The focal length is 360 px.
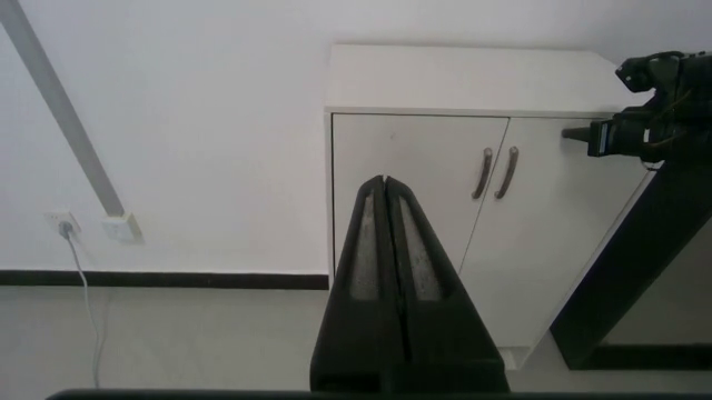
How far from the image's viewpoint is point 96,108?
81.9 cm

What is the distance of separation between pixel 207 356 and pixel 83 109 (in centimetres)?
72.4

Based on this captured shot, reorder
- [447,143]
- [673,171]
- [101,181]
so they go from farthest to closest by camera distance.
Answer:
[101,181] > [673,171] > [447,143]

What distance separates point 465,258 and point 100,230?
1009 millimetres

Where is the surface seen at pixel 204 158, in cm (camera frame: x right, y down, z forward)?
(-37.0, -11.6, 90.5)

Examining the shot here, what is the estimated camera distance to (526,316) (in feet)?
2.85

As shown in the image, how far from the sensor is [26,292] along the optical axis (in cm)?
118.2

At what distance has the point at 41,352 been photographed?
3.475 feet

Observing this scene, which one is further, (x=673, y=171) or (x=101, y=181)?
(x=101, y=181)

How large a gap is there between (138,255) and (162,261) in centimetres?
7.2

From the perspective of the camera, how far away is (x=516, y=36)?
0.73 m

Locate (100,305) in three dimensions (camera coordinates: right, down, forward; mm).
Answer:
(-806, 318, 1162)

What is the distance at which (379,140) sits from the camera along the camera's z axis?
540mm

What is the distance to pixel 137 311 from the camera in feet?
3.78

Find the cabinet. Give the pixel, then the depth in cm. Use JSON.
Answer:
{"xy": [454, 206], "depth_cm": 63.6}

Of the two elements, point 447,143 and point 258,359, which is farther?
point 258,359

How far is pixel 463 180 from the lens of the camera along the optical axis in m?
0.60

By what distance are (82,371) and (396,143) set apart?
1109 mm
